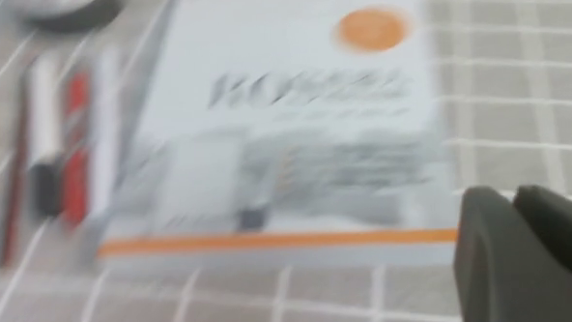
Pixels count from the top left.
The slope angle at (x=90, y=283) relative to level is 0 deg.
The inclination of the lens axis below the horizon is 49 deg.
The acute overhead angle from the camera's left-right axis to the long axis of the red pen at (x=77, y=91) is 76 deg.
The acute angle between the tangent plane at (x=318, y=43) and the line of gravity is 90 deg.
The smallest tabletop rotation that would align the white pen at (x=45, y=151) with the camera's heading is 12 deg.
